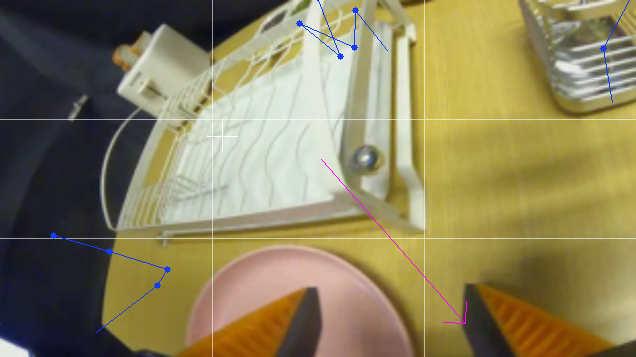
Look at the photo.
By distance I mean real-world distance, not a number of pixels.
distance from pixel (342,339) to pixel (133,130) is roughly 1012 millimeters
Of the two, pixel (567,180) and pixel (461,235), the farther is pixel (461,235).
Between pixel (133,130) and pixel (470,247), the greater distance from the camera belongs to pixel (133,130).
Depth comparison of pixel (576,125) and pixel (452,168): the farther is pixel (452,168).
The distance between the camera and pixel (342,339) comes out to 213 millimeters.
